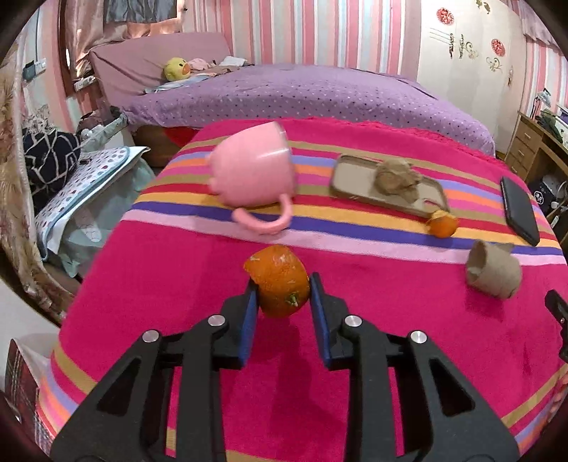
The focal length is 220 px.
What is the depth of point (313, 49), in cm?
202.0
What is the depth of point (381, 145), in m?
0.297
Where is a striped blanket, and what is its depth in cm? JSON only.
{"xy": [307, 391], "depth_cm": 10.4}
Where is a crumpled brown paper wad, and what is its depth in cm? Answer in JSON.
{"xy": [396, 176], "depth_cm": 20.4}
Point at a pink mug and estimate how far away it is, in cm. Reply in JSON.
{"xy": [252, 176], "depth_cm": 17.9}
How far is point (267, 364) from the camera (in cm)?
11.7
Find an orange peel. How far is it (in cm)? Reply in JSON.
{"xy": [279, 283], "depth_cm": 10.1}
